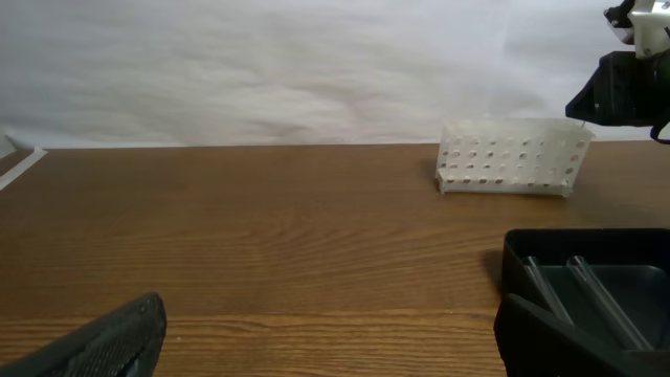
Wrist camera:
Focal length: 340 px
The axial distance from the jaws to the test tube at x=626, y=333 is 13.2 cm.
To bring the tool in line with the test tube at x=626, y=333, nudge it right.
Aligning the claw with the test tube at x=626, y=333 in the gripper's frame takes 24.3 cm right and 15.6 cm down.
